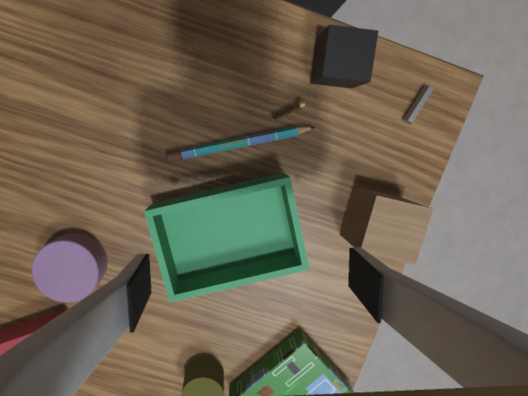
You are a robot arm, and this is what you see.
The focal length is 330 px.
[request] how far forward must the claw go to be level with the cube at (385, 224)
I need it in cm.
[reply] about 8.6 centimeters
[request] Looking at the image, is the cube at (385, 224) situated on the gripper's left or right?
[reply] right
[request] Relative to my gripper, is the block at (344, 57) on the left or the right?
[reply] right
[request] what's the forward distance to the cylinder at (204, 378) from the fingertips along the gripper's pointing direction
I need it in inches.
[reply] about 4.0 inches
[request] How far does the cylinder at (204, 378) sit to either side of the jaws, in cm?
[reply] 2.9 centimeters to the left
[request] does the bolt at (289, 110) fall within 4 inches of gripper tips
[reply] nope
